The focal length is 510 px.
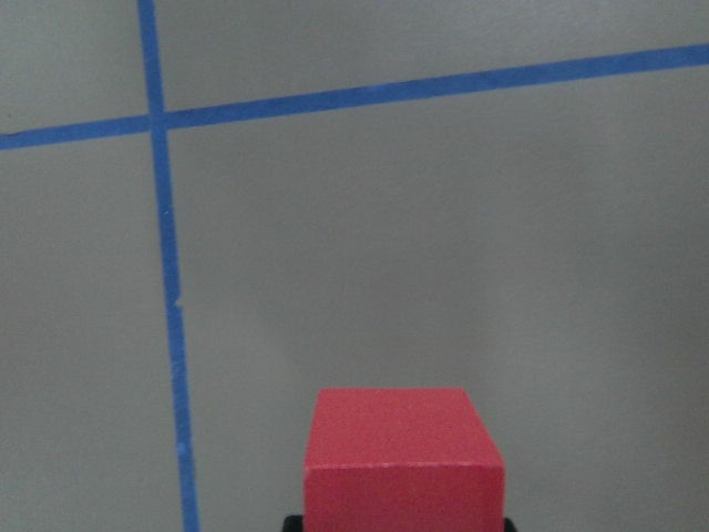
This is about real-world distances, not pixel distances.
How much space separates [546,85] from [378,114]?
0.277ft

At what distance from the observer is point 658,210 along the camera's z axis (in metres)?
0.245

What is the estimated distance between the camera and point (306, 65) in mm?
274

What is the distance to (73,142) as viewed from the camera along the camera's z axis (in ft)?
0.982

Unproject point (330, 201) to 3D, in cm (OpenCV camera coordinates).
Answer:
(-1.3, -3.4, 27.3)

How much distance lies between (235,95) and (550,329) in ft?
0.680

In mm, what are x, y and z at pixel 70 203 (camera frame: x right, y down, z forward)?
(-168, -36, 301)

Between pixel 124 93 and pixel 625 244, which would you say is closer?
pixel 625 244

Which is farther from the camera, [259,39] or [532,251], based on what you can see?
[259,39]

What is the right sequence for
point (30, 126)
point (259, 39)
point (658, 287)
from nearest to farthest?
point (658, 287), point (259, 39), point (30, 126)

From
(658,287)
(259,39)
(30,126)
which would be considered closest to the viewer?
(658,287)

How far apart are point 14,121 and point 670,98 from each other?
0.361 m

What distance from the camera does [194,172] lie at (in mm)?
286

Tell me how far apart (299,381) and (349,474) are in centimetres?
16.2

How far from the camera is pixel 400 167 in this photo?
0.873ft

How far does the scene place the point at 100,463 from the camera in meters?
0.299

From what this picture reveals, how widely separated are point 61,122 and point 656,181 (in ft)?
1.068

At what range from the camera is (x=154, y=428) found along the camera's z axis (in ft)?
0.959

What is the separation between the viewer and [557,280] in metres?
0.254

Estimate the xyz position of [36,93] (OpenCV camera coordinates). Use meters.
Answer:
(-0.190, -0.102, 0.303)

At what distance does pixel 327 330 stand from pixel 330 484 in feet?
0.513

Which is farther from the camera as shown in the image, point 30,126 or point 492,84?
point 30,126

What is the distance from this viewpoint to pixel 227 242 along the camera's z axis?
284 mm
